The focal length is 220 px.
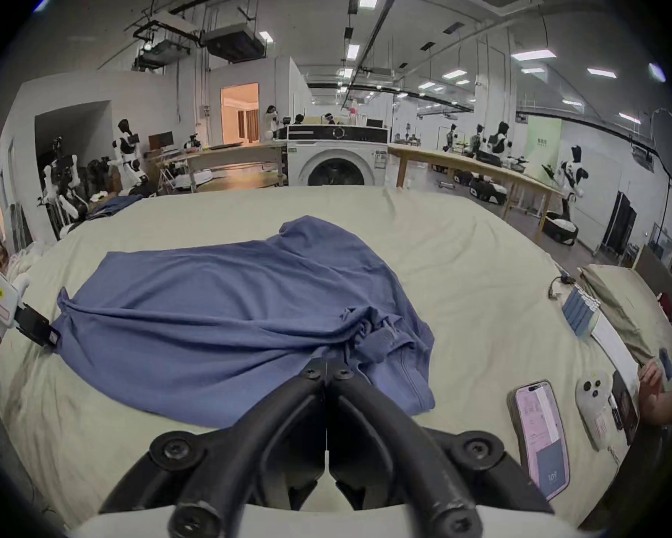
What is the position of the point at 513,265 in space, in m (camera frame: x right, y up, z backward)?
(0.433, 0.007, -0.415)

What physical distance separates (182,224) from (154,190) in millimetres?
3492

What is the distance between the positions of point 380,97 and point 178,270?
26.242 ft

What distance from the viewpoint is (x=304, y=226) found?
37.6 cm

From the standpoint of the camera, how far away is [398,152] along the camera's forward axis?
1128 mm

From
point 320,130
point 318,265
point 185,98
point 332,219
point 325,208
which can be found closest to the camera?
point 318,265

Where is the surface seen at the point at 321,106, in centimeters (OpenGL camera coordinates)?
(-44.4, 558.3, -609.1)

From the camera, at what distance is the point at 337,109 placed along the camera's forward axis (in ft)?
20.227

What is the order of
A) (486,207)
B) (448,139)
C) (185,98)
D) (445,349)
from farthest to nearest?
(448,139) → (185,98) → (486,207) → (445,349)

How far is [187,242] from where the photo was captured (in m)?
0.426

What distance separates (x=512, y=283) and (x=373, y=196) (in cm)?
53.5

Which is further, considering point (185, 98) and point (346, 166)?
point (185, 98)

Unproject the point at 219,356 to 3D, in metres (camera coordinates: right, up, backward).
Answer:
(-0.129, -0.099, -0.208)

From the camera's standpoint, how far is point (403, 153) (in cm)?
112.5

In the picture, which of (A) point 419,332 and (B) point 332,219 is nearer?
(A) point 419,332

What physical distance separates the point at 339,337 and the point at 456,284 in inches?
9.71

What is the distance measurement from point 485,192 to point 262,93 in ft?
18.912

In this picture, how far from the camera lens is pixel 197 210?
613 mm

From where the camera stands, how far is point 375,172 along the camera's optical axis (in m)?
1.211

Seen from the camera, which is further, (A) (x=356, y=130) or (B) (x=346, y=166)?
(B) (x=346, y=166)

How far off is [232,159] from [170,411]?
148.7cm

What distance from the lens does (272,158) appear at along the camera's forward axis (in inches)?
52.07

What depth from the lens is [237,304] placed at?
0.272m
